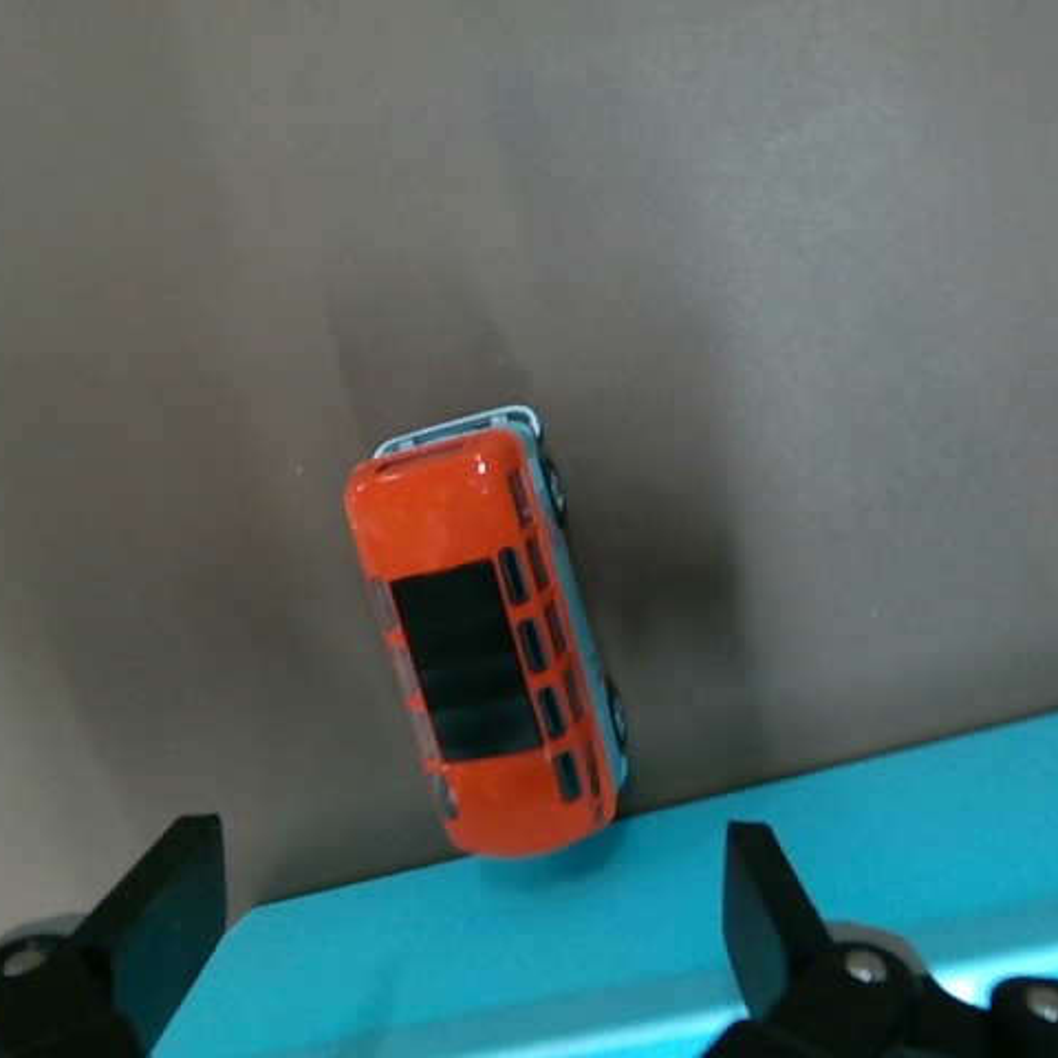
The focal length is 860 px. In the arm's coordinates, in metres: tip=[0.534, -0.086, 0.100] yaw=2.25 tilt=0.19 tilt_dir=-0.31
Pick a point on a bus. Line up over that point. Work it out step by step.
Bus: pixel (486, 646)
Spot straight below the gripper: (523, 730)
Error right in the picture ≈ -0.009 m
Error up in the picture ≈ 0.022 m
Picture right, in the arm's axes = (cos(yaw), sin(yaw)) = (cos(2.25), sin(2.25)) = (-0.628, 0.778)
Picture up, in the arm's axes = (-sin(yaw), cos(yaw)) = (-0.778, -0.628)
Move = error right × picture right + error up × picture up = -0.009 × (-0.628, 0.778) + 0.022 × (-0.778, -0.628) = (-0.011, -0.021) m
New position = tip + move = (0.534, -0.086) + (-0.011, -0.021) = (0.523, -0.107) m
Length of the move = √((-0.011)² + (-0.021)²) = 0.024 m
Lined up to begin with (within 0.02 m)? 0.024 ≥ 0.02, so no
